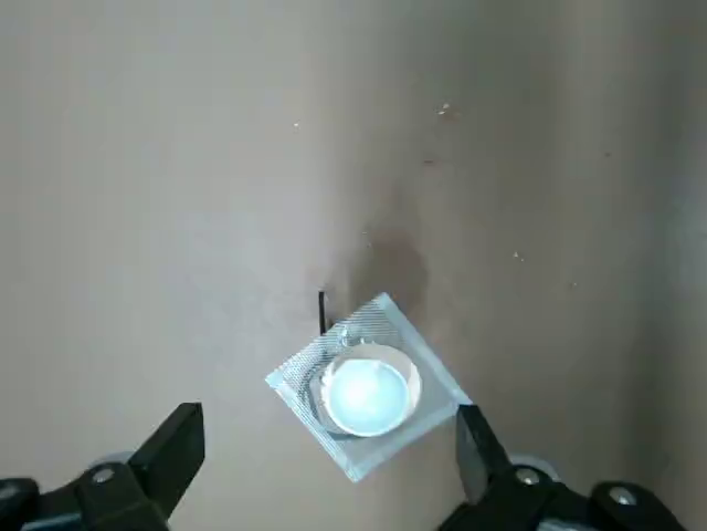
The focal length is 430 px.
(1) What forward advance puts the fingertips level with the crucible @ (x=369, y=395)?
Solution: approximately 17.5 cm
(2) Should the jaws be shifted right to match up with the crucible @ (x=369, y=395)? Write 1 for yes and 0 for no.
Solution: 1
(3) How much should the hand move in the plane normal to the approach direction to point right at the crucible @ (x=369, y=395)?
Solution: right by 1.6 cm / down by 7.0 cm
